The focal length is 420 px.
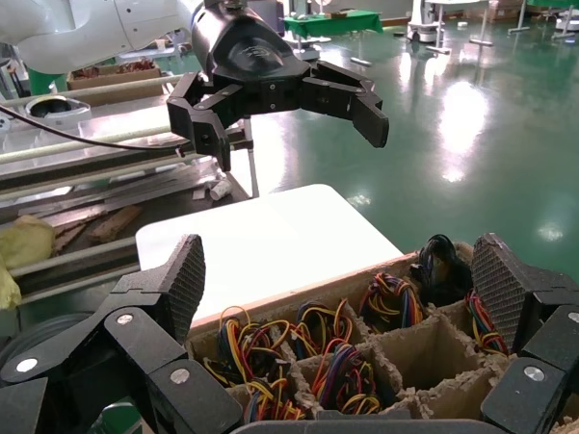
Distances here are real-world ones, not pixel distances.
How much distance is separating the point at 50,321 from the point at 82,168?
47.6cm

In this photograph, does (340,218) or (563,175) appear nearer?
(340,218)

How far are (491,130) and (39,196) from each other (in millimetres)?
3194

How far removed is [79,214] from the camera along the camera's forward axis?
6.032 ft

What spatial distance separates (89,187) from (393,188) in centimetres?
176.1

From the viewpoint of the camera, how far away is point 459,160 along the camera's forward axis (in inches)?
117.07

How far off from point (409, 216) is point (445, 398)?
6.924 ft

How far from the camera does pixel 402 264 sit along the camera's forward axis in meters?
0.538

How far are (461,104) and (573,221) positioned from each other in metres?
1.947

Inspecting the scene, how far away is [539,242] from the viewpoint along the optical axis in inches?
85.19

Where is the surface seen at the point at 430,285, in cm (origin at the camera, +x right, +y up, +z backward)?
(17.1, -8.3, -50.1)

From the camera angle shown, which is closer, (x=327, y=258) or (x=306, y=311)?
(x=306, y=311)

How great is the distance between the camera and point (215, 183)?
1996 millimetres

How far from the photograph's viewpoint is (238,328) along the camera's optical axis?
1.522ft

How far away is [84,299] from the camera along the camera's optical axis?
77.17 inches

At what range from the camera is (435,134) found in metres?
3.354

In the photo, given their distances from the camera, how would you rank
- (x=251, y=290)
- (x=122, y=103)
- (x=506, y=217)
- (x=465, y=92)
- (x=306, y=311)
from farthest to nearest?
(x=465, y=92) > (x=506, y=217) > (x=122, y=103) > (x=251, y=290) > (x=306, y=311)

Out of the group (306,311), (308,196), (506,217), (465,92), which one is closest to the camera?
(306,311)

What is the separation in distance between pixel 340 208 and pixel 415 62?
15.264ft

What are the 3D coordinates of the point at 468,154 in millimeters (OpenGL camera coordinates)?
(1323, 462, -3042)

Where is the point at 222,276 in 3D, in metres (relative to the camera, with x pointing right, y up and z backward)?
(-0.154, -0.138, -0.976)

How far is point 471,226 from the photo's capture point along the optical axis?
7.620 ft

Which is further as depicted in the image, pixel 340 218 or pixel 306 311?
pixel 340 218
